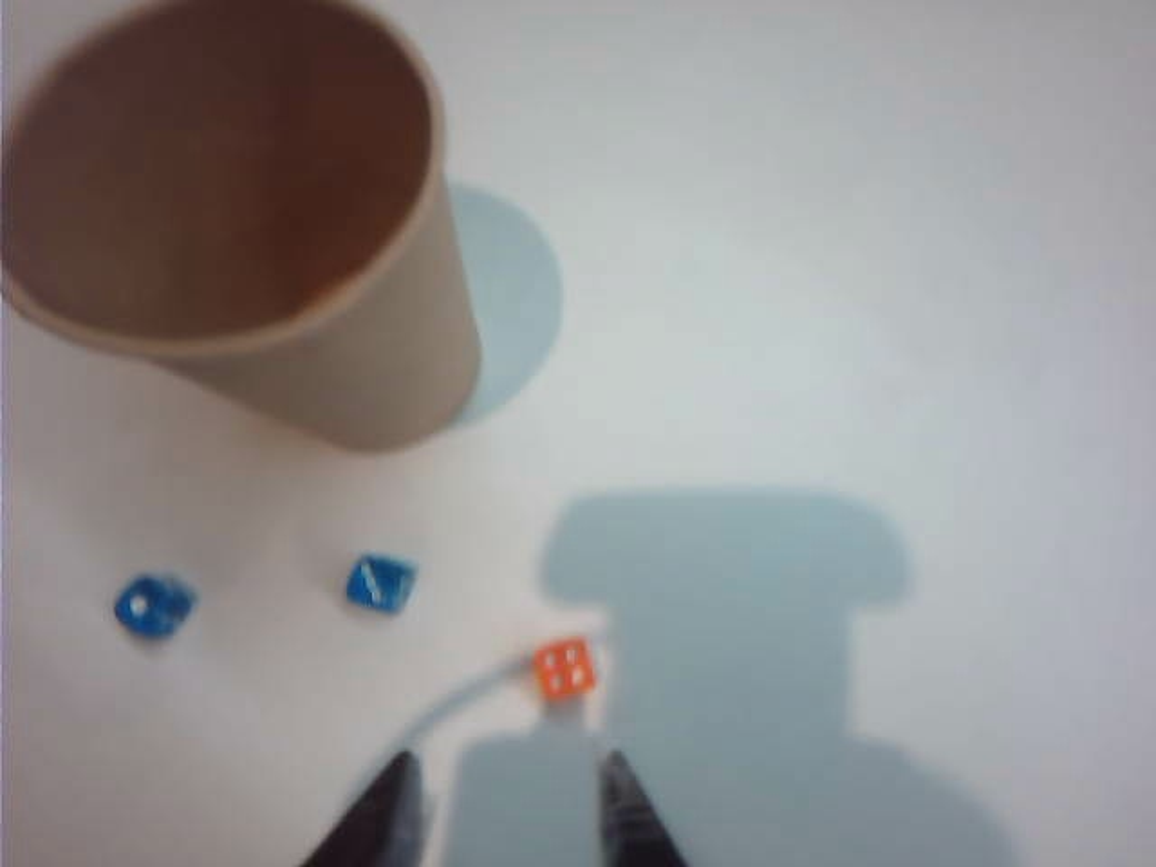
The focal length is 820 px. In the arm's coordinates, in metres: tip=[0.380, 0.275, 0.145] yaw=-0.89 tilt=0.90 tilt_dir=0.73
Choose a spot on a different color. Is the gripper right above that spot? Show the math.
Different color: pixel (566, 672)
Where the gripper would land: (577, 742)
Offset right in the picture ≈ -0.002 m
Offset up in the picture ≈ 0.015 m
Picture right, in the arm's axes = (cos(yaw), sin(yaw)) = (cos(-0.89), sin(-0.89)) = (0.629, -0.777)
Picture up, in the arm's axes = (-sin(yaw), cos(yaw)) = (0.777, 0.629)
Move = offset right * picture right + offset up * picture up = -0.002 * (0.629, -0.777) + 0.015 * (0.777, 0.629) = (0.010, 0.011) m
Target = tip + move = (0.380, 0.275) + (0.010, 0.011) = (0.390, 0.286) m
Length of the move = sqrt(0.010^2 + 0.011^2) = 0.015 m
Lined up (within 0.02 m)? 0.015 < 0.02, so yes
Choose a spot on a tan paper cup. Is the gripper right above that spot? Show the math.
Tan paper cup: pixel (253, 235)
Where the gripper would land: (577, 742)
Offset right in the picture ≈ -0.077 m
Offset up in the picture ≈ 0.111 m
Picture right, in the arm's axes = (cos(yaw), sin(yaw)) = (cos(-0.89), sin(-0.89)) = (0.629, -0.777)
Picture up, in the arm's axes = (-sin(yaw), cos(yaw)) = (0.777, 0.629)
Move = offset right * picture right + offset up * picture up = -0.077 * (0.629, -0.777) + 0.111 * (0.777, 0.629) = (0.038, 0.130) m
Target = tip + move = (0.380, 0.275) + (0.038, 0.130) = (0.418, 0.405) m
Length of the move = sqrt(0.038^2 + 0.130^2) = 0.135 m
Lined up (within 0.02 m)? 0.135 >= 0.02, so no
